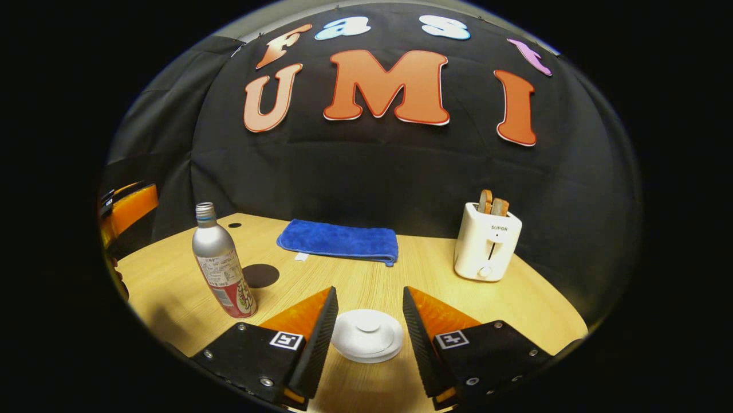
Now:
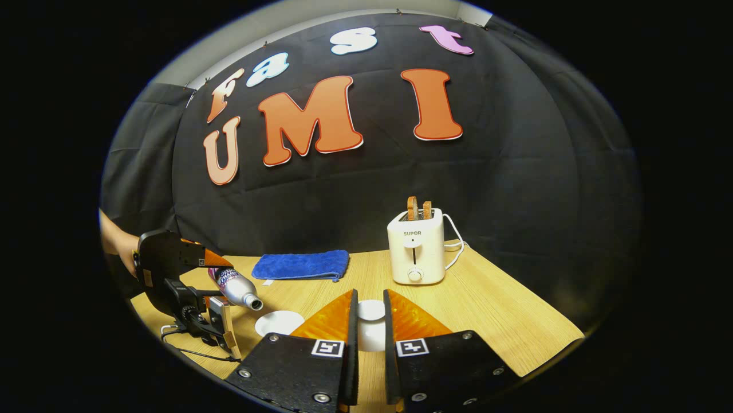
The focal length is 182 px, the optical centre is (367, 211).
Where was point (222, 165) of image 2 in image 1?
[264, 111]
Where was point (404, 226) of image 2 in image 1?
[489, 219]
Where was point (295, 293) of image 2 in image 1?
[343, 275]
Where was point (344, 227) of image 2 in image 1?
[400, 205]
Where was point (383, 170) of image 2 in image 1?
[460, 155]
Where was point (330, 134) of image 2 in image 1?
[414, 103]
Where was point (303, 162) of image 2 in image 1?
[374, 123]
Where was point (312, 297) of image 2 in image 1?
[369, 283]
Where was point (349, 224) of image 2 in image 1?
[407, 203]
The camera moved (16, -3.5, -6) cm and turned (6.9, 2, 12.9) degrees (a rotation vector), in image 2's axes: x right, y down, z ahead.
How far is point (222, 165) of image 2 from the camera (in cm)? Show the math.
In image 1: (264, 111)
Lens distortion: too large to triangulate
Depth by eye: about 59.2 cm
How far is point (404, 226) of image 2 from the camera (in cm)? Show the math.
In image 1: (489, 219)
Lens distortion: too large to triangulate
Depth by eye: about 36.6 cm
